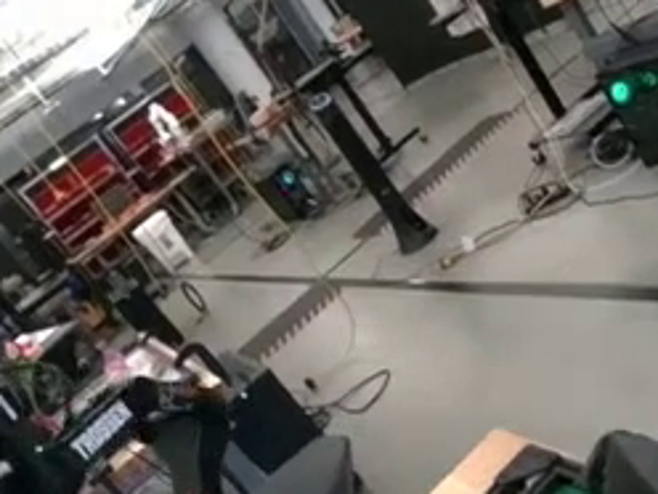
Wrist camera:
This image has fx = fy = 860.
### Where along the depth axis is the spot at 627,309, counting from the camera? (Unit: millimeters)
Roughly 2816 mm from the viewpoint.

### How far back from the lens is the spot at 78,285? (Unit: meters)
Its depth is about 5.52 m.

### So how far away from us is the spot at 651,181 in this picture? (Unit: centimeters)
It's roughly 355 cm from the lens.

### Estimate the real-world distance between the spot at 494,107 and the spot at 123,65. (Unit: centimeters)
About 237 cm apart.

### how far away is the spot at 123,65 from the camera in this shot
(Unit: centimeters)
Estimated at 546 cm.

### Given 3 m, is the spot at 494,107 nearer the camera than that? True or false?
false

